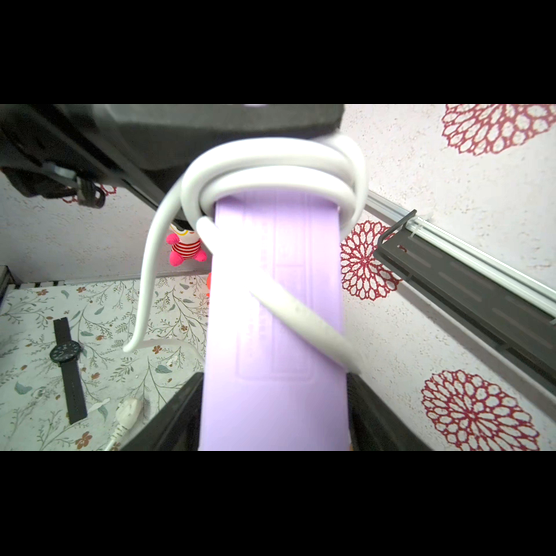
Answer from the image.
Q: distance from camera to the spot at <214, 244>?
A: Roughly 7.4 cm from the viewpoint.
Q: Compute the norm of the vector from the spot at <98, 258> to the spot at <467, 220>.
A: Best guess: 90.9 cm.
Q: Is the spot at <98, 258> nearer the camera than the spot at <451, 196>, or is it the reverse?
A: I'd say the spot at <451, 196>.
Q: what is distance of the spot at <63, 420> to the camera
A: About 31.3 cm.
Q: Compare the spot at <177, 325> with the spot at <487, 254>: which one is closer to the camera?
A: It's the spot at <487, 254>.
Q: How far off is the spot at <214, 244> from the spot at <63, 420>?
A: Straight line: 46.0 cm.
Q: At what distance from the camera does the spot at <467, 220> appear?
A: Looks like 38.9 cm.
